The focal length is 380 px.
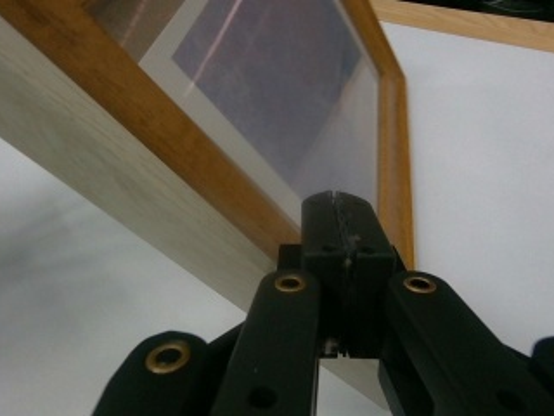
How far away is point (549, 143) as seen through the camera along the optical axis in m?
0.241

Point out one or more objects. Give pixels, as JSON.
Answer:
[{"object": "glass", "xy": [276, 89]}]

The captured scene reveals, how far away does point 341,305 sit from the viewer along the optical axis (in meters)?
0.077

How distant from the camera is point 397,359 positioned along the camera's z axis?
0.070m

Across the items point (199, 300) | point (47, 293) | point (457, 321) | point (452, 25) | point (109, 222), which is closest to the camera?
point (457, 321)

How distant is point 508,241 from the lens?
0.656 feet

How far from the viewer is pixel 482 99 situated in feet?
0.934

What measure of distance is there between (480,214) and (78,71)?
21.8 cm

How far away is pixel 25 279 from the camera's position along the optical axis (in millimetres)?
260

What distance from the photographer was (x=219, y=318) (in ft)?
0.685

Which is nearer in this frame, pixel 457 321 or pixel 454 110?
pixel 457 321

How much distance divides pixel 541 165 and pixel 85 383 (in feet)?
0.966

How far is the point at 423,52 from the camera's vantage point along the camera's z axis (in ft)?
1.137

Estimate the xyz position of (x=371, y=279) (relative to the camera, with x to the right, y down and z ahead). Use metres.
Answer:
(0.019, 0.014, 0.075)

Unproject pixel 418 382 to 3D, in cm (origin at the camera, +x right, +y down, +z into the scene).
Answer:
(2.5, 3.1, 6.5)

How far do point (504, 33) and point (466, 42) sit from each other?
2.69 inches

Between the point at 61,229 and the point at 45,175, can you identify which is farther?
the point at 45,175

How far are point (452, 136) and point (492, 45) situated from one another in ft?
0.449
